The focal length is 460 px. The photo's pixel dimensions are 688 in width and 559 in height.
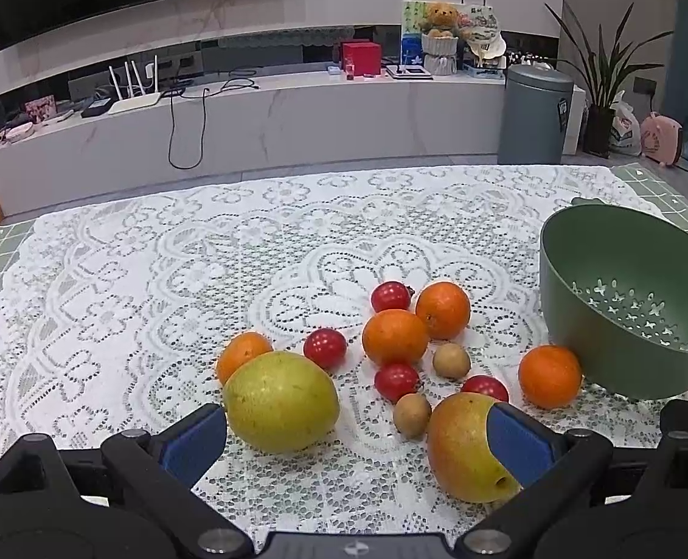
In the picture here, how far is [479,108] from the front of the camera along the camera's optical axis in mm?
1594

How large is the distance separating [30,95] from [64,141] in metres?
0.47

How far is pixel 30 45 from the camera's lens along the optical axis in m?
1.35

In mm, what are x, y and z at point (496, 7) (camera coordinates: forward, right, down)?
(1590, 632, -1157)

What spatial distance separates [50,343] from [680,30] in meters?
2.77

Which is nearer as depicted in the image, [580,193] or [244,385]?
[244,385]

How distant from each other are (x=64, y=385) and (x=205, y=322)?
13.9cm

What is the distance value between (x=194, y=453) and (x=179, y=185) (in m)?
1.61

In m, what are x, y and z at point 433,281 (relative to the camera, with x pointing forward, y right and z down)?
(0.418, 0.083, 0.002)

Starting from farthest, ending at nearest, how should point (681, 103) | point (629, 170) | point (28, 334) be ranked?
point (681, 103)
point (629, 170)
point (28, 334)

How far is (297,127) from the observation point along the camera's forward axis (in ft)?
5.12

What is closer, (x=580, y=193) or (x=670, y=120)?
(x=580, y=193)

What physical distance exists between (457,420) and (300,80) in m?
1.58

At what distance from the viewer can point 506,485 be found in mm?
219

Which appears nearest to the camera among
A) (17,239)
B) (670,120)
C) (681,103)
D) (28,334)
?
(28,334)

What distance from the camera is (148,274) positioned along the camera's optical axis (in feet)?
1.46

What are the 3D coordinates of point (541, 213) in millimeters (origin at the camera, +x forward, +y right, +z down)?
(519, 243, -83)

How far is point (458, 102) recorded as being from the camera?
5.163ft

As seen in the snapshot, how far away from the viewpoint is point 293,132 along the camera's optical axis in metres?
1.57

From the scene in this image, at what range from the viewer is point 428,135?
1643mm

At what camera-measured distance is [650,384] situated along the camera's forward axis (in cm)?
25.3

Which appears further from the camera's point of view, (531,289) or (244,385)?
(531,289)

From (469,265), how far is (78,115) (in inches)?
67.96
